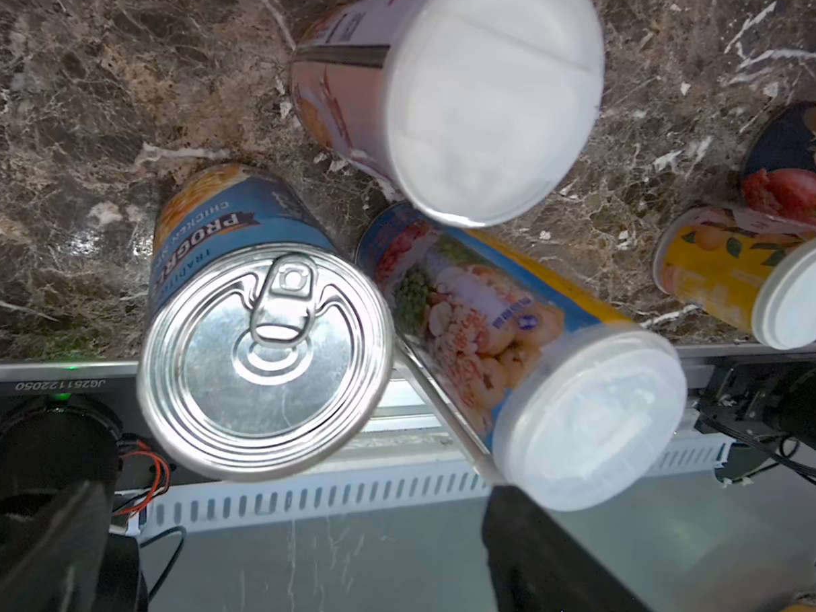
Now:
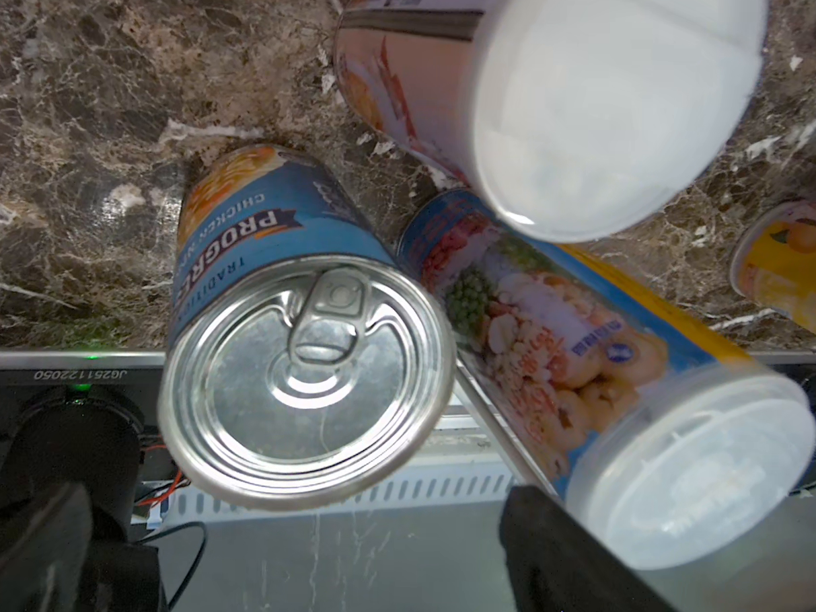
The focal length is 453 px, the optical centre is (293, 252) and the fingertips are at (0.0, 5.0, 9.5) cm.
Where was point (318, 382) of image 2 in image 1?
[278, 359]
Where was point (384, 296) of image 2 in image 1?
[330, 279]
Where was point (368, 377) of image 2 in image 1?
[322, 354]
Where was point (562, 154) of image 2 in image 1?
[461, 155]
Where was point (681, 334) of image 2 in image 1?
[576, 304]
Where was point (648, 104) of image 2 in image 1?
[521, 115]
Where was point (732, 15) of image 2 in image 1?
[578, 47]
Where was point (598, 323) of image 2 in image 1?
[513, 300]
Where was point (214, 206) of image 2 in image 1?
[185, 214]
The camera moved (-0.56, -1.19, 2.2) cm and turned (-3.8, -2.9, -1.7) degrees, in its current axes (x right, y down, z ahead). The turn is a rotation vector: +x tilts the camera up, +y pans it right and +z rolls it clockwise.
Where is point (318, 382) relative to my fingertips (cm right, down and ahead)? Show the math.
Match in image 1: (278, 359)
Lens distortion: small
Corrected for the turn = (278, 359) rotated by (3.8, 2.9, 1.7) degrees = (298, 328)
Shift in y = 328 − 382 = -54 px
Pixels from centre = 328 − 252 = 76 px
Depth = (focal length × move down − pixels from centre × move ahead) / shift = (453 × (-1.19) − 76 × 2.2) / (-54) = (-539.07 − 167.2) / (-54) = -706.27 / (-54) = 13.1 cm
Right of the camera ≈ 0.7 cm
Down from the camera ≈ 3.5 cm
From the fingertips = (right, down, depth) − fingertips = (0.7, 3.5, 13.1) − (0.0, 5.0, 9.5) = (0.7, -1.5, 3.6) cm
Between the fingers? no
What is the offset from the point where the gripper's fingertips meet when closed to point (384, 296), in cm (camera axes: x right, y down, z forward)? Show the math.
Match in image 1: (330, 279)
Lens distortion: small
Corrected for the turn = (330, 279) rotated by (3.8, 2.9, 1.7) degrees = (353, 250)
Shift in y = 250 − 296 = -46 px
Pixels from centre = 250 − 252 = -2 px
Depth = (focal length × move down − pixels from centre × move ahead) / shift = (453 × (-1.19) − (-2) × 2.2) / (-46) = (-539.07 − (-4.4)) / (-46) = -534.67 / (-46) = 11.6 cm
Right of the camera = (x − centre x) × depth / focal length = (384 − 293) × 11.6 / 453 = 2.3 cm
Down from the camera = (y − centre y) × depth / focal length = (296 − 252) × 11.6 / 453 = 1.1 cm
From the fingertips = (right, down, depth) − fingertips = (2.3, 1.1, 11.6) − (0.0, 5.0, 9.5) = (2.3, -3.9, 2.1) cm
Between the fingers? no
